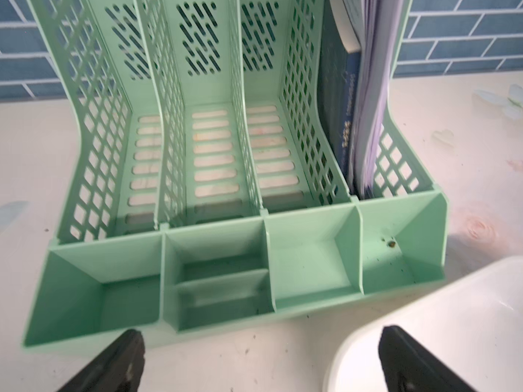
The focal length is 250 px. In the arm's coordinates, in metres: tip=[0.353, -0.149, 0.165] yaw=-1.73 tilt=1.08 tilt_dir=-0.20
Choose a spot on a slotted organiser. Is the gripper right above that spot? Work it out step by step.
Slotted organiser: at (215, 232)
Going straight down, the gripper lands at: (251, 355)
Error right in the picture ≈ -0.034 m
Error up in the picture ≈ 0.075 m
Picture right, in the arm's axes = (cos(yaw), sin(yaw)) = (cos(-1.73), sin(-1.73)) = (-0.159, -0.987)
Picture up, in the arm's axes = (-sin(yaw), cos(yaw)) = (0.987, -0.159)
Move = error right × picture right + error up × picture up = -0.034 × (-0.159, -0.987) + 0.075 × (0.987, -0.159) = (0.079, 0.022) m
New position = tip + move = (0.353, -0.149) + (0.079, 0.022) = (0.432, -0.127) m
Length of the move = √(0.079² + 0.022²) = 0.082 m
Lined up (within 0.02 m)? 0.082 ≥ 0.02, so no
